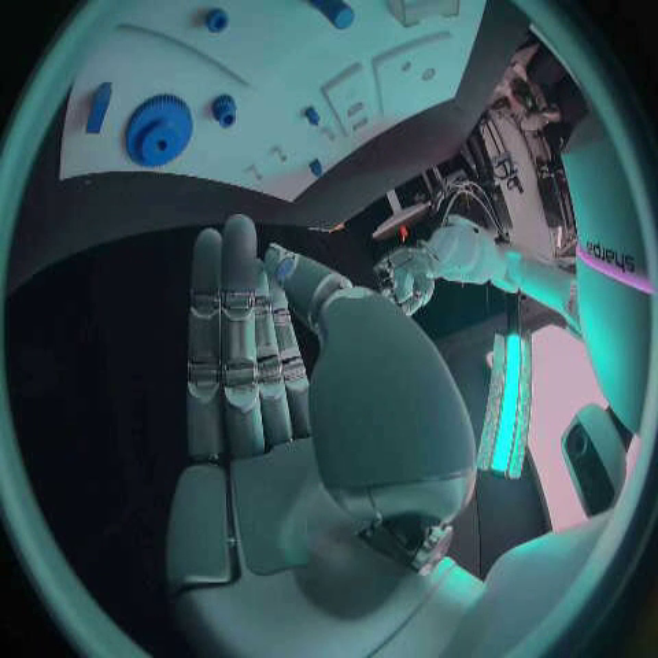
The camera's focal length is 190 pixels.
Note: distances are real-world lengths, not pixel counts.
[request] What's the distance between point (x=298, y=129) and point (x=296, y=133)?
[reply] 0.007 metres
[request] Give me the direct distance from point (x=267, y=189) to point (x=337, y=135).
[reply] 0.142 metres
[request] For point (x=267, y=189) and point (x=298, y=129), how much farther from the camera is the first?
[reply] 0.096 metres
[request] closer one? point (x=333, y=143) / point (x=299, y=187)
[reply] point (x=333, y=143)
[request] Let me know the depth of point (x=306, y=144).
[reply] 0.229 metres
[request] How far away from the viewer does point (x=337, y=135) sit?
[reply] 0.235 metres
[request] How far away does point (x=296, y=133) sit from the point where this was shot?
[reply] 0.200 metres
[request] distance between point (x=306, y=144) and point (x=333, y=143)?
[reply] 0.055 metres
